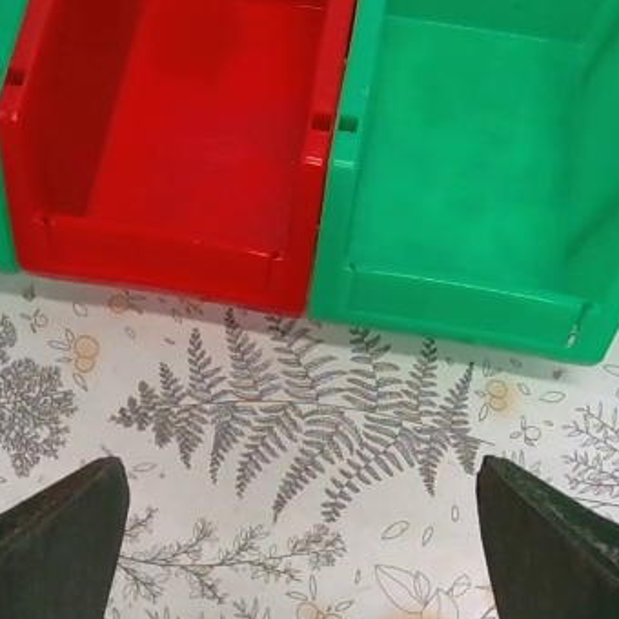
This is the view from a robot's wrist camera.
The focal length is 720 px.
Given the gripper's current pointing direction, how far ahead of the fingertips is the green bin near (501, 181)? 20.6 centimetres
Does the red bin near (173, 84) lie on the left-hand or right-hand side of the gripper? Left
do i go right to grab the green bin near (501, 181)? Yes
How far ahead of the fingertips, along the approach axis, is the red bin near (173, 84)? 24.7 centimetres
